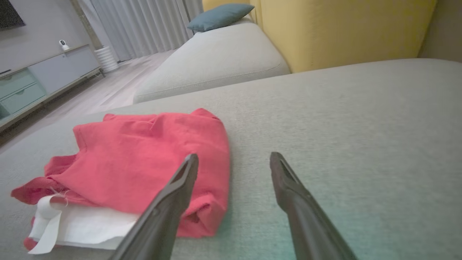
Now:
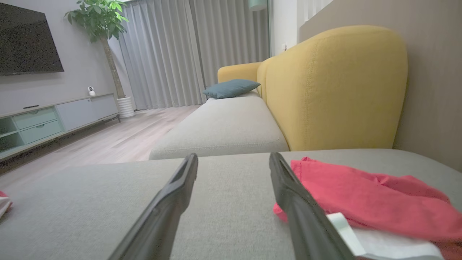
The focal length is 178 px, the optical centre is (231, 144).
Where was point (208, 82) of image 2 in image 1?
[193, 15]
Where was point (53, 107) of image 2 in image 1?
[27, 68]
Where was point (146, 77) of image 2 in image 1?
[121, 20]
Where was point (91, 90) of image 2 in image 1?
[63, 44]
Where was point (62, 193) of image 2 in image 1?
[33, 151]
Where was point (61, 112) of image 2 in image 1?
[38, 73]
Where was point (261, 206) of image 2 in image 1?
[261, 133]
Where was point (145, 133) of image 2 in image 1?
[133, 85]
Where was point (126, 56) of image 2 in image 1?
out of view
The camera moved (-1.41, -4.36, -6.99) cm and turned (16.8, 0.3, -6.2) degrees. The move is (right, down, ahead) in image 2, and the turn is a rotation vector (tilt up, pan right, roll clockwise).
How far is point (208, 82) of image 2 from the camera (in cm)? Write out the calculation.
Match in image 1: (193, 15)
Lens distortion: small
With the camera's turn undone = (193, 15) rotated by (-16.8, -0.3, 6.2) degrees = (207, 79)
Shift in y = 79 - 82 = -3 px, too small to triangulate
Depth ~ 372.3 cm
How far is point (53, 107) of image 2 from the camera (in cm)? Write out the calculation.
Match in image 1: (27, 68)
Lens distortion: too large to triangulate
Depth ~ 193.2 cm
